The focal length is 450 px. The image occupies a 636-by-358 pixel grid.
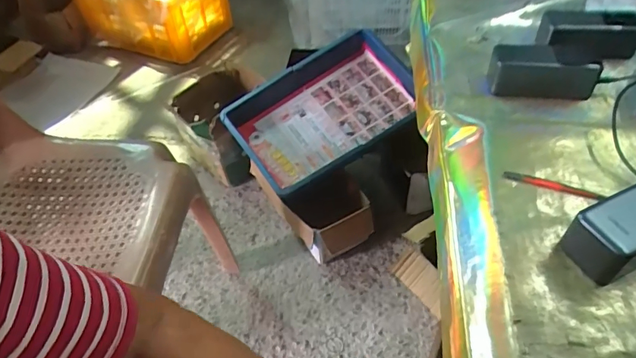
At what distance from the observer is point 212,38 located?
1.51 metres

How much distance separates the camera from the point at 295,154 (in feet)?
3.51

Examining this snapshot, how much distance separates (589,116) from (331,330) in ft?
2.05

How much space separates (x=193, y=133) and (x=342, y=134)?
36.5 centimetres

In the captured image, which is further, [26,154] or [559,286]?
[26,154]

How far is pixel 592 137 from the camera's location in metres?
0.52

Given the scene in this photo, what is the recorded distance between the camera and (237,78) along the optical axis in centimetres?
115.1

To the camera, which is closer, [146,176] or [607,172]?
[607,172]

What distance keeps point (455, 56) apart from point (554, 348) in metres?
0.45

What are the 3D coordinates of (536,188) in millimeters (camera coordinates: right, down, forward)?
(229, 10, 472)

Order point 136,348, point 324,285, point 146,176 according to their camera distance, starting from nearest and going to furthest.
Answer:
point 136,348 → point 146,176 → point 324,285

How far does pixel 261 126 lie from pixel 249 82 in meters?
0.18

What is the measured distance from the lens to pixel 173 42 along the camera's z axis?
146.3 centimetres

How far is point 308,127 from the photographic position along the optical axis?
1070mm

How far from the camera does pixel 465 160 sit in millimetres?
517

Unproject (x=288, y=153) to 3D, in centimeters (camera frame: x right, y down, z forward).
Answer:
(-7.0, -6.2, 107.5)

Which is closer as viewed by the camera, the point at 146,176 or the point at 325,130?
the point at 146,176

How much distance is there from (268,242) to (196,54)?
832 mm

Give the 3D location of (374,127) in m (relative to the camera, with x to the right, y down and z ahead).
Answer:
(0.131, -0.120, 1.051)

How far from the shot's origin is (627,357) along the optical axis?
358 millimetres

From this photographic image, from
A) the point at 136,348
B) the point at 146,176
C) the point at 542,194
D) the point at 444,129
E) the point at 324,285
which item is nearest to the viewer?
the point at 136,348

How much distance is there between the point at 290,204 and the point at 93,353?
2.412 feet

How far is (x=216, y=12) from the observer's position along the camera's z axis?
1.47 m
